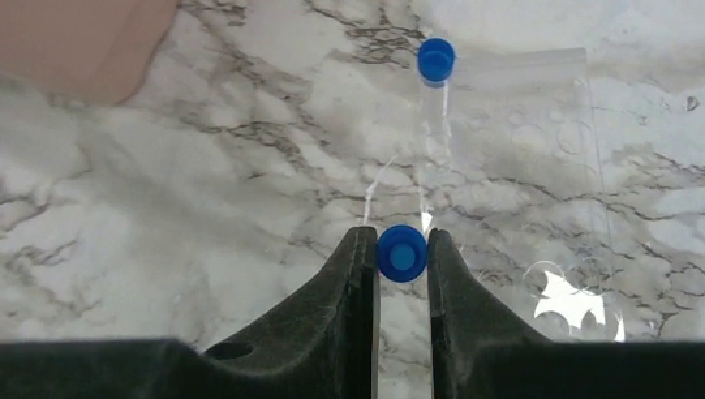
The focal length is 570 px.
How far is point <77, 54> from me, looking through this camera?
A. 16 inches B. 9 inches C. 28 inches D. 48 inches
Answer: B
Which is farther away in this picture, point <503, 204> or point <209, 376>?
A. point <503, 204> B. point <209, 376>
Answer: A
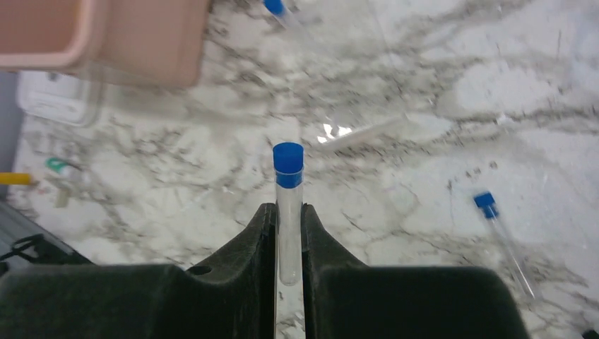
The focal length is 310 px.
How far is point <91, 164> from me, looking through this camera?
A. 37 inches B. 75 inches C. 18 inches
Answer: C
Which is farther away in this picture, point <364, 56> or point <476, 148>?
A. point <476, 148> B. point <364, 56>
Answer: B
